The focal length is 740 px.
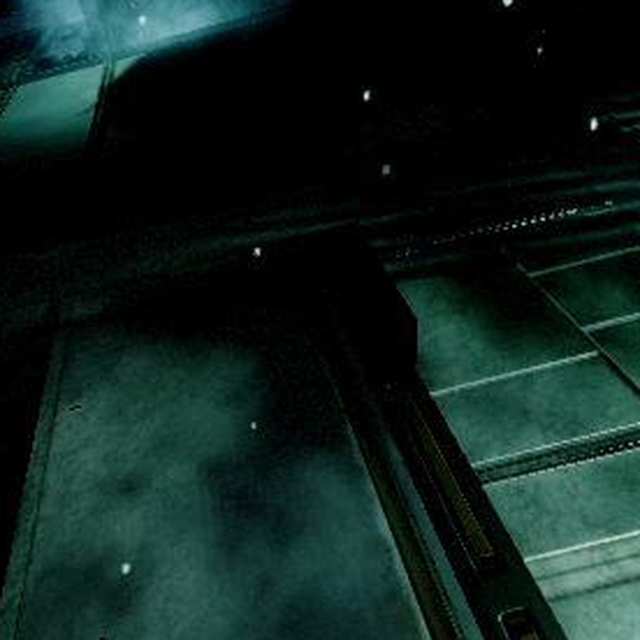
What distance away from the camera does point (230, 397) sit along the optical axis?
1.56 m

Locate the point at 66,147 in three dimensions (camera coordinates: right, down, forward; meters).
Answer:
(-1.23, -0.81, 3.54)

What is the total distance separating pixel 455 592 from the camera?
106cm

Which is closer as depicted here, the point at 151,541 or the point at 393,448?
the point at 151,541

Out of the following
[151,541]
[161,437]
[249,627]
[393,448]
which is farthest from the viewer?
[161,437]

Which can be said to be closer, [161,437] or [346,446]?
[346,446]

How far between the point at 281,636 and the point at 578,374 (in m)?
0.77

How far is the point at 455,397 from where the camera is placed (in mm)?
1461

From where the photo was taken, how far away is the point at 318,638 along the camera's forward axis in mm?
1025

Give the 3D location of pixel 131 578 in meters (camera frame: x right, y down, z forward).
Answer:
(-0.31, 0.43, 1.17)

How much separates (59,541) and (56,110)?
3550 millimetres

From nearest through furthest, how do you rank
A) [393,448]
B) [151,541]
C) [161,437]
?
[151,541], [393,448], [161,437]

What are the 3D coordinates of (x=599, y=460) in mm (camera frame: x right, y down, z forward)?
(455, 238, 1263)

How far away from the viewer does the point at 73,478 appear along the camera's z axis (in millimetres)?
1412

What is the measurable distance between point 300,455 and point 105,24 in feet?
19.5

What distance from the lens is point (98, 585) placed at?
45.9 inches

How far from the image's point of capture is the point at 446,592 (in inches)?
41.9

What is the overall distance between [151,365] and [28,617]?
710mm

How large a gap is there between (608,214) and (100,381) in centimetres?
134

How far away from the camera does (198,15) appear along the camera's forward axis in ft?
23.8

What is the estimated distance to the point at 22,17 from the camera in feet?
28.1

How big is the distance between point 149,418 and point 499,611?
2.71 ft

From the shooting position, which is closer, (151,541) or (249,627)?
(249,627)
